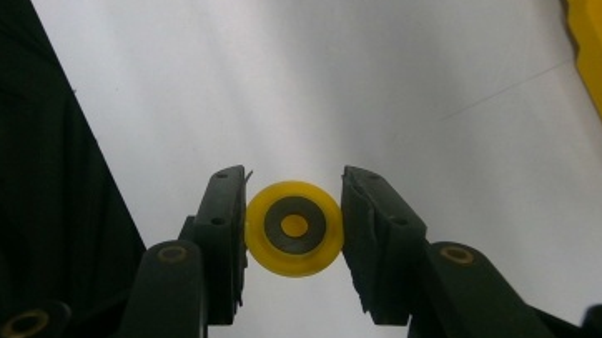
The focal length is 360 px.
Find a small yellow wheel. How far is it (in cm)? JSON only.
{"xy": [293, 235], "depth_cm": 8.9}
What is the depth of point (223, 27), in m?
0.236
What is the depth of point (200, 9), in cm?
23.6
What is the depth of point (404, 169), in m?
0.232
